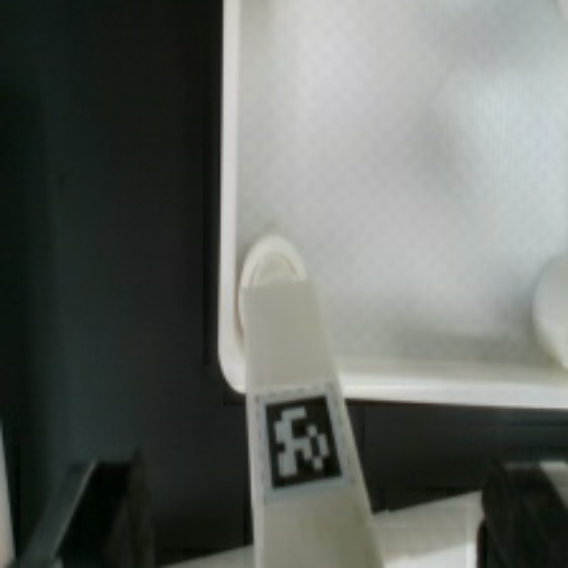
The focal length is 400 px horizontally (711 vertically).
<question>At what distance from the camera does the surface at [356, 442] appear? Measure in inches. Return JSON.</question>
<answer>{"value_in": 8.9}</answer>
<question>Check if the surface at [34, 150] is closer to camera than the surface at [280, 429]. Return JSON.</question>
<answer>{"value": false}</answer>
<question>From the camera, how far is the surface at [429, 234]? Measure in inches. Return JSON.</question>
<answer>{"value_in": 8.6}</answer>
<question>I want to know how far the surface at [356, 442] is from the surface at [176, 475]. Measure in inches. Return JSON.</question>
<answer>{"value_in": 3.9}</answer>
